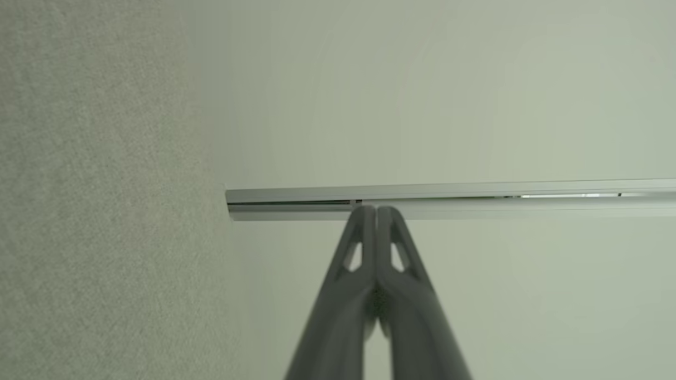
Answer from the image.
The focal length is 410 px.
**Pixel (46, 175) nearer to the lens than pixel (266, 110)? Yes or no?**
yes

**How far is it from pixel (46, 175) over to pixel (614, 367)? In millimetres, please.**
1111

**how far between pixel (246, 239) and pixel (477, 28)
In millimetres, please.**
566

